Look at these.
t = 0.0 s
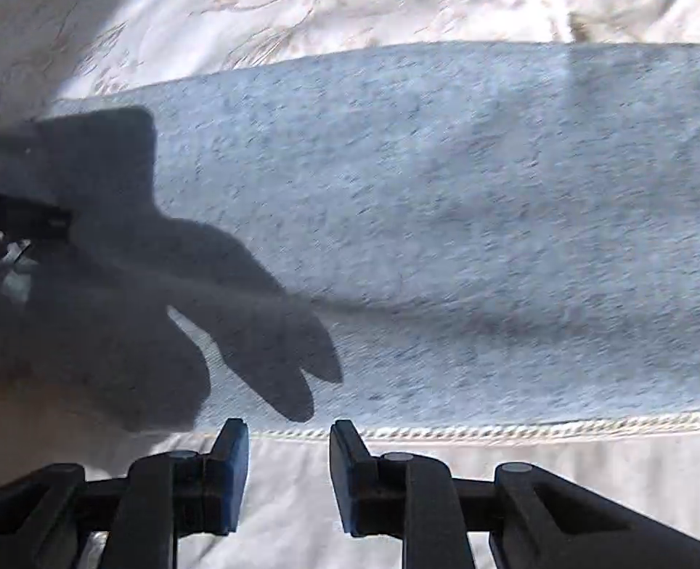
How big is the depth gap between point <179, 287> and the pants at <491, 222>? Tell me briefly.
That's about 3.2 centimetres.

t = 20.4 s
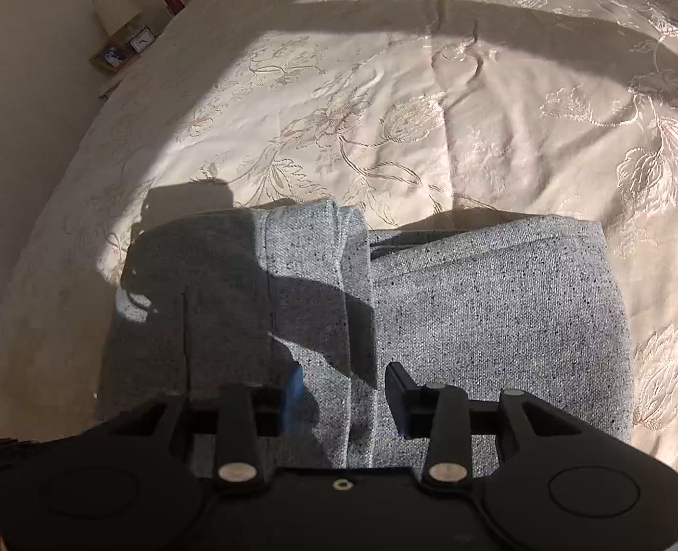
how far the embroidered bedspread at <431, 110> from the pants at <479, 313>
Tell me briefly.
My estimate is 18.0 centimetres.

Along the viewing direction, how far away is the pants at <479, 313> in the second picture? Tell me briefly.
The camera is 15.1 centimetres from the pants at <479, 313> in the second picture.

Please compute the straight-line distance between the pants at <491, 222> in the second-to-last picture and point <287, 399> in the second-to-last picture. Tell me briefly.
Looks like 10.0 centimetres.

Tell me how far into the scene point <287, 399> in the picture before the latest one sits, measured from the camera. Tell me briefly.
I'd estimate 19.2 centimetres.

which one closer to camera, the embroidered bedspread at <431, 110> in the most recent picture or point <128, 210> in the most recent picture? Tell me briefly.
The embroidered bedspread at <431, 110> in the most recent picture sits closer.

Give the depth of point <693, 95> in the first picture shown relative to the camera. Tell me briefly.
Close to 19.0 centimetres.

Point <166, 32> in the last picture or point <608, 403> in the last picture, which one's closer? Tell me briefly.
It looks like point <608, 403> in the last picture is nearer.

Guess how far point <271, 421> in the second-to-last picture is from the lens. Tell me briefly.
19.0 centimetres, roughly.

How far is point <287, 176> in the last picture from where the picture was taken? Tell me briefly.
Close to 27.9 centimetres.

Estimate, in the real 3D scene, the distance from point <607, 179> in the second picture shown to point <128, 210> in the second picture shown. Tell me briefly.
About 44.4 centimetres, straight-line.

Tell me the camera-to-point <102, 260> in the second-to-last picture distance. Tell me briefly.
Estimated at 25.4 centimetres.

